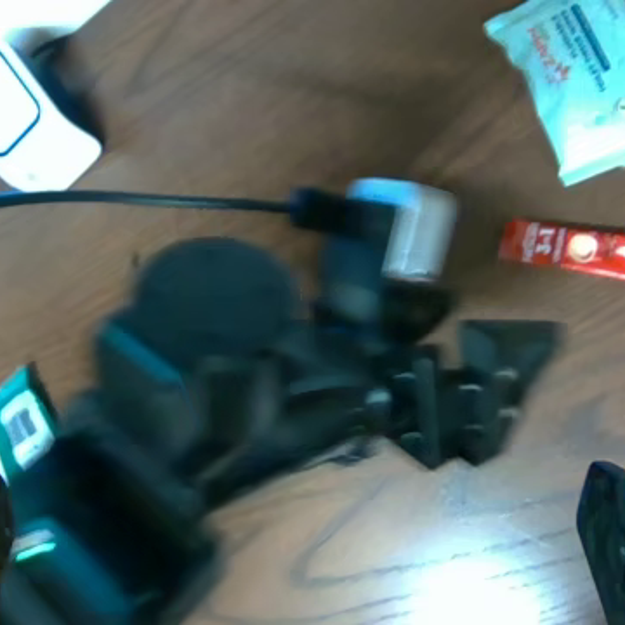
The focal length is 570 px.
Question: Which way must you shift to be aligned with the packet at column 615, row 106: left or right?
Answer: Going by the photo, right.

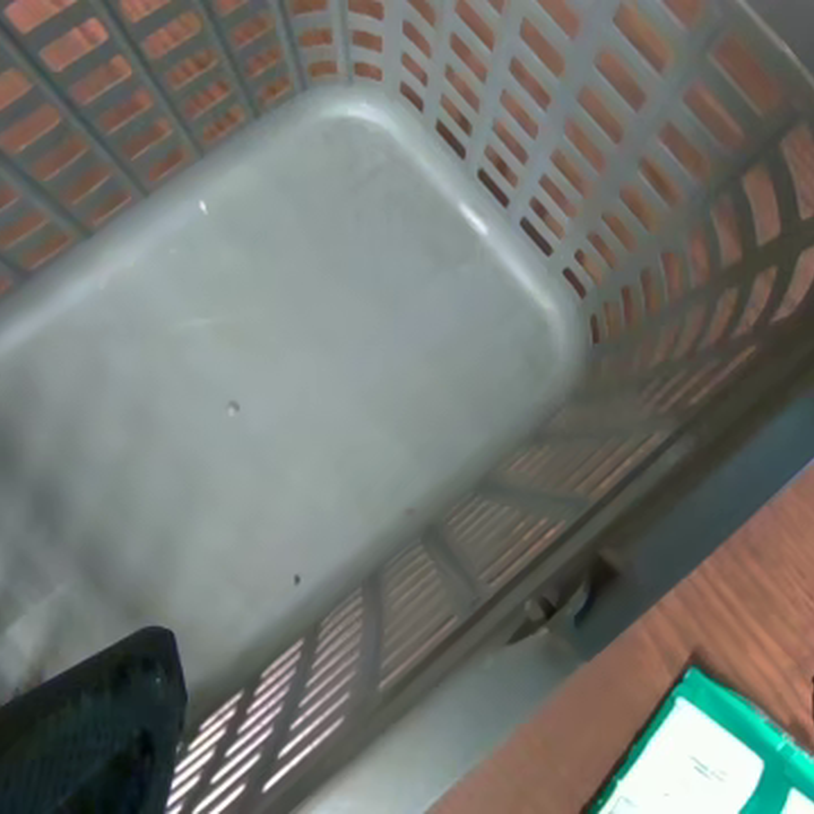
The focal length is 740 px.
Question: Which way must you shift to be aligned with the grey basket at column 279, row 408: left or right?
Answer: Going by the photo, left.

